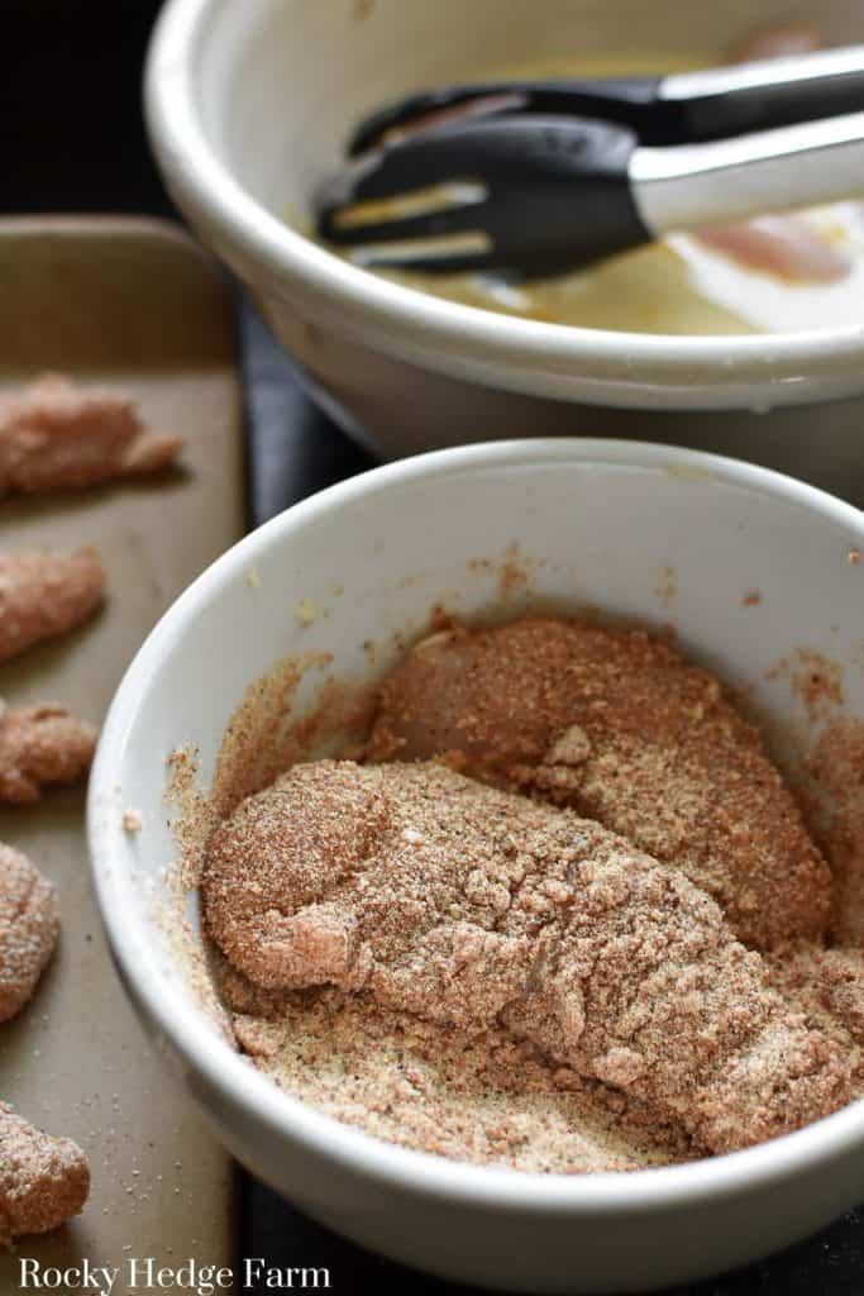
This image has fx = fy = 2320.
1. what depth is the raw chicken piece @ (515, 937) at
(in meters) Return JSON.
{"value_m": 0.397}
2. Quick question, how long is the raw chicken piece @ (515, 937)? (in meters) Return JSON.
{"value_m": 0.115}
